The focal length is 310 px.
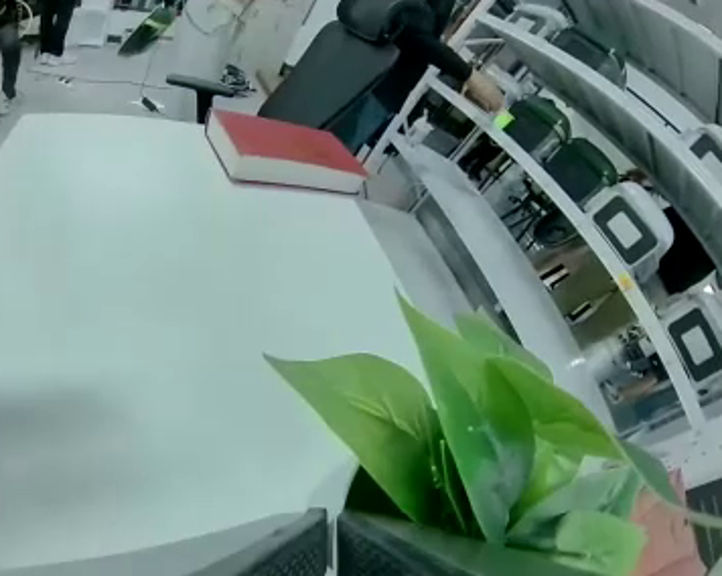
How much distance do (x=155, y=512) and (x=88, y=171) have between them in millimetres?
432

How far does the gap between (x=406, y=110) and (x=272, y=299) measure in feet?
5.620

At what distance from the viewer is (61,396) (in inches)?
6.60

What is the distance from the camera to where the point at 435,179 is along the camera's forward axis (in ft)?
5.502

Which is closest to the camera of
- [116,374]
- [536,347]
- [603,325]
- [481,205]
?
[116,374]

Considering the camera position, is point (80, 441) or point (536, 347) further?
point (536, 347)

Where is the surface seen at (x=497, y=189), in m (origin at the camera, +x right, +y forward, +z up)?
(2.103, 4.674, 1.571)

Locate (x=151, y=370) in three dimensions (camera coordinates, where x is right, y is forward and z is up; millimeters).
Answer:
(-184, 225, -65)

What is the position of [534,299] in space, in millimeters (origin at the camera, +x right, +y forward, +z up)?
(857, 1444, -27)

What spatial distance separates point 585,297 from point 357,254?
174.3cm

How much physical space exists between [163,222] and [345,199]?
1.153 feet

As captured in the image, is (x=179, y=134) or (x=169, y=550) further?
(x=179, y=134)

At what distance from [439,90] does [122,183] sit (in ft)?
5.380

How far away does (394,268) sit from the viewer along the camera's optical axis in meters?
1.817

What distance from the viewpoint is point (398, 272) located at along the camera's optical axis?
1.813 meters

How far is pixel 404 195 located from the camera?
2.424m

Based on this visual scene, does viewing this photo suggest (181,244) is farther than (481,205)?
No

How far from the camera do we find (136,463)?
171 millimetres

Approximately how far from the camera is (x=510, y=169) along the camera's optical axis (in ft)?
15.225

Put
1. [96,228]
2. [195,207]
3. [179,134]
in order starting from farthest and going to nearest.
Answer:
[179,134] → [195,207] → [96,228]

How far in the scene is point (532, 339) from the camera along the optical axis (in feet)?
3.821

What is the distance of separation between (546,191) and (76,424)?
4.615 ft

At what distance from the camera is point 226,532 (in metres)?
0.173
